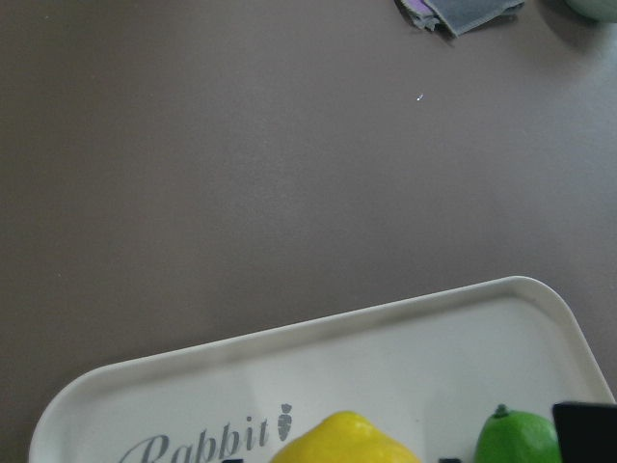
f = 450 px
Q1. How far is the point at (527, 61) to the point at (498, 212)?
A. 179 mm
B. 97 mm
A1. A. 179 mm

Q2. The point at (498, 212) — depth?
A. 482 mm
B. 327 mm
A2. B. 327 mm

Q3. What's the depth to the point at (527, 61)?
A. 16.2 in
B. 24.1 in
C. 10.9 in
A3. A. 16.2 in

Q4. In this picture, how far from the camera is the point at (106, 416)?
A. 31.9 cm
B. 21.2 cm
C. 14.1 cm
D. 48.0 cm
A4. B. 21.2 cm

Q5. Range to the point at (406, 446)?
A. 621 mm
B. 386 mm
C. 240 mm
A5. C. 240 mm

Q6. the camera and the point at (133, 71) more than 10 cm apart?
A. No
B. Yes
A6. B. Yes

